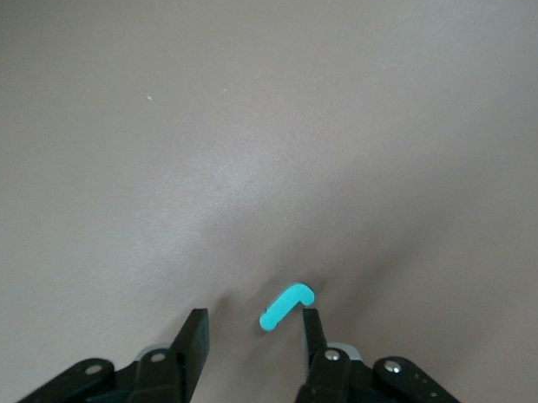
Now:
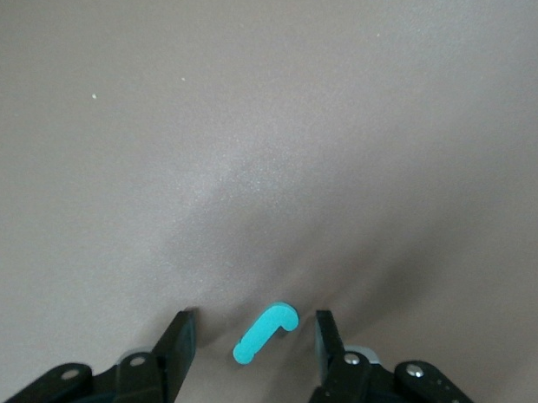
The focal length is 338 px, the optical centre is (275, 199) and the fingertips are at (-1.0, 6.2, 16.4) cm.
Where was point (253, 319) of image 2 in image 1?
[275, 296]
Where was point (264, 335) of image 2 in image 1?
[285, 308]
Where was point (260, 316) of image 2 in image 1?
[282, 293]
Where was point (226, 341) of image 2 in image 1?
[253, 312]
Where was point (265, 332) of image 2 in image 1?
[287, 305]
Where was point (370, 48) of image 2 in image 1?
[377, 76]
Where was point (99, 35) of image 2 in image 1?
[156, 48]
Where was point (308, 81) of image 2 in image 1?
[326, 99]
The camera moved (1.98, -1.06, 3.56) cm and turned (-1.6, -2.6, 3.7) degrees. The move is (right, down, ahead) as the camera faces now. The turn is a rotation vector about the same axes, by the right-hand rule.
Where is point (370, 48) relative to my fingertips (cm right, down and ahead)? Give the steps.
In image 1: (377, 76)
Lens distortion: small
Corrected for the turn = (377, 76) rotated by (1.6, 2.6, -3.7) degrees = (386, 56)
Shift in x = 386 - 370 = 16 px
Pixels from centre = 386 - 275 = 111 px
Depth = (focal length × move right - pixels from centre × move ahead) / shift = (338 × 1.98 - 111 × 3.56) / 16 = (669.24 - 395.16) / 16 = 274.08 / 16 = 17.1 cm
Right of the camera ≈ 4.9 cm
Down from the camera ≈ -7.8 cm
Offset = (right, down, depth) - fingertips = (4.9, -7.8, 17.1) - (-1.0, 6.2, 16.4) = (5.9, -14.0, 0.7) cm
If I closed now, would that point be between the fingertips? no
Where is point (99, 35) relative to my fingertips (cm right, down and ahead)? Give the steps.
In image 1: (156, 48)
Lens distortion: small
Corrected for the turn = (156, 48) rotated by (1.6, 2.6, -3.7) degrees = (162, 47)
Shift in x = 162 - 99 = 63 px
Pixels from centre = 162 - 275 = -113 px
Depth = (focal length × move right - pixels from centre × move ahead) / shift = (338 × 1.98 - (-113) × 3.56) / 63 = (669.24 - (-402.28)) / 63 = 1071.52 / 63 = 17.0 cm
Right of the camera ≈ -9.0 cm
Down from the camera ≈ -8.4 cm
Offset = (right, down, depth) - fingertips = (-9.0, -8.4, 17.0) - (-1.0, 6.2, 16.4) = (-8.0, -14.6, 0.6) cm
If I closed now, would that point be between the fingertips? no
